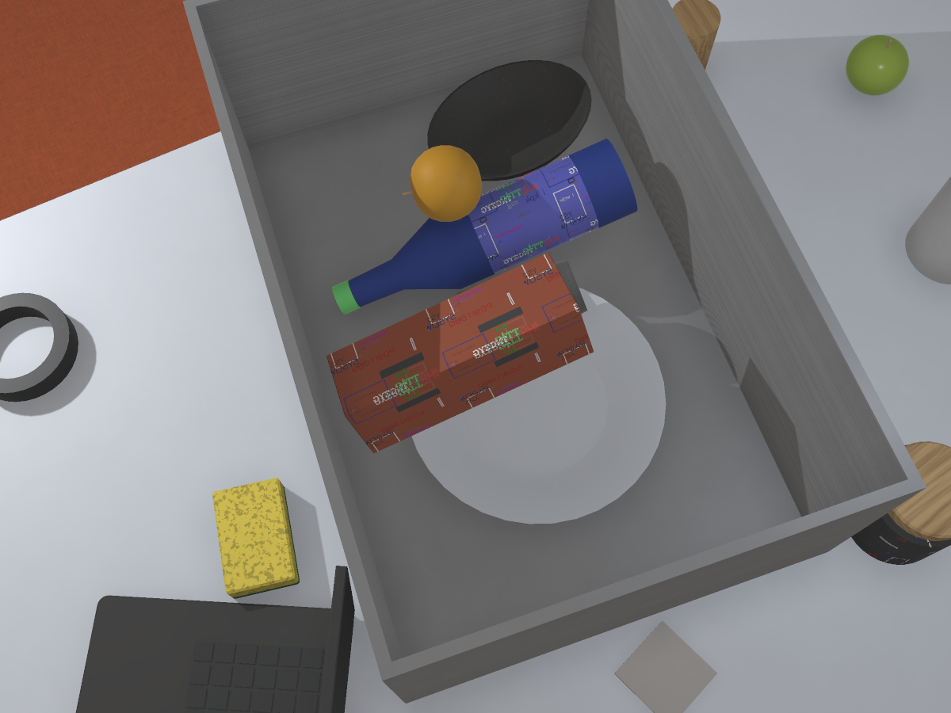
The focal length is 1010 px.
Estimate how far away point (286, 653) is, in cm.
86.8
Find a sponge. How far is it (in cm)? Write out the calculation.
Pixel: (255, 538)
Edges: (246, 485), (263, 592)
Size in the image = √((263 − 246)² + (592 − 485)²) = 108 px
Actual size ≈ 9.7 cm
Distance from the camera = focal length × actual size ÷ size in the image = 1010 × 9.7 ÷ 108 = 90.7 cm
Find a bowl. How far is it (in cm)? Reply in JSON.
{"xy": [513, 117], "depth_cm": 106.1}
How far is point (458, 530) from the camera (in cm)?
91.8
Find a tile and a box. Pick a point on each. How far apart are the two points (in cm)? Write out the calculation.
Tile: at (666, 672), depth ≈ 87.0 cm
Box: at (459, 353), depth ≈ 82.5 cm
Difference in the image plane ≈ 32.7 cm
Depth difference = 87.0 − 82.5 = 4.5 cm
Distance = √(difference in the image plane² + depth difference²) = √(32.7² + 4.5²) = 33.0 cm
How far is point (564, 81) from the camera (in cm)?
104.0
